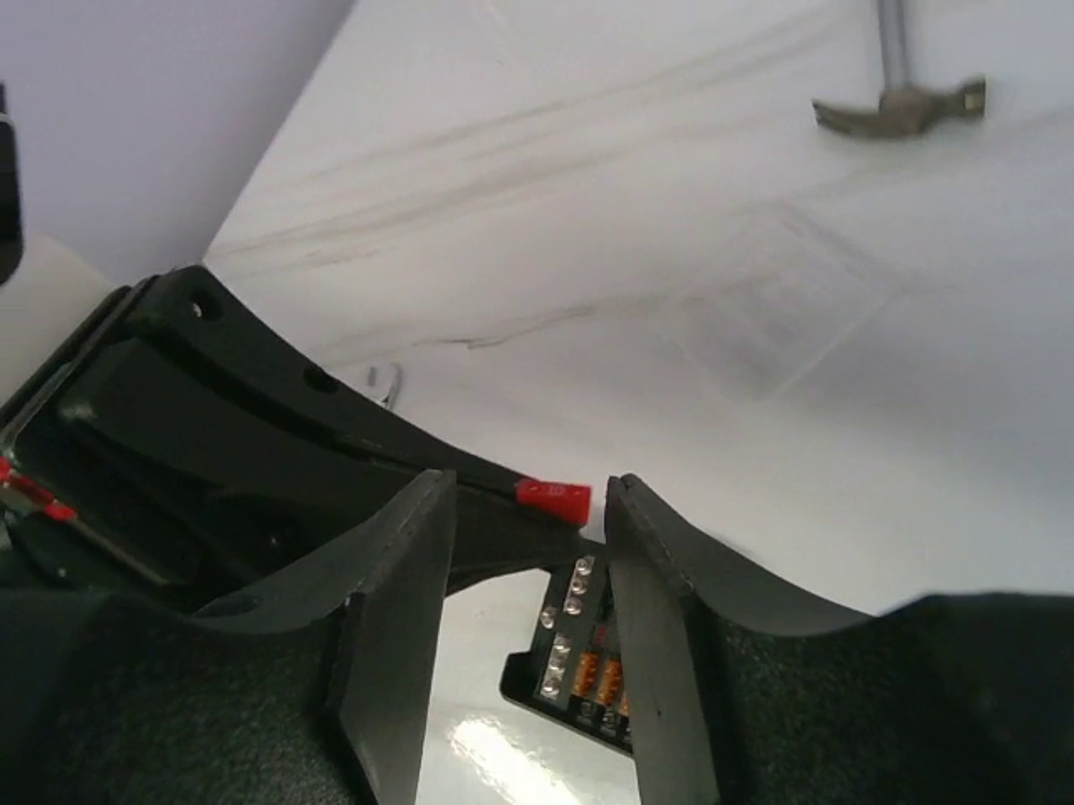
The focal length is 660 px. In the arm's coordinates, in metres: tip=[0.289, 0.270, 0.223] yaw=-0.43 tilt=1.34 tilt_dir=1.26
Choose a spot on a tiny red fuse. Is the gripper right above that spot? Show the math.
Tiny red fuse: at (564, 502)
Spot straight below the gripper: (565, 514)
Gap right in the picture: about 0.000 m
Gap up in the picture: about 0.002 m
Picture right, in the arm's axes = (cos(yaw), sin(yaw)) = (cos(-0.43), sin(-0.43)) = (0.909, -0.417)
Picture up, in the arm's axes = (-sin(yaw), cos(yaw)) = (0.417, 0.909)
Move = gap right * picture right + gap up * picture up = 0.000 * (0.909, -0.417) + 0.002 * (0.417, 0.909) = (0.001, 0.002) m
Target = tip + move = (0.289, 0.270) + (0.001, 0.002) = (0.290, 0.272) m
Length of the move = sqrt(0.001^2 + 0.002^2) = 0.002 m
Lined up (within 0.02 m)? 0.002 < 0.02, so yes
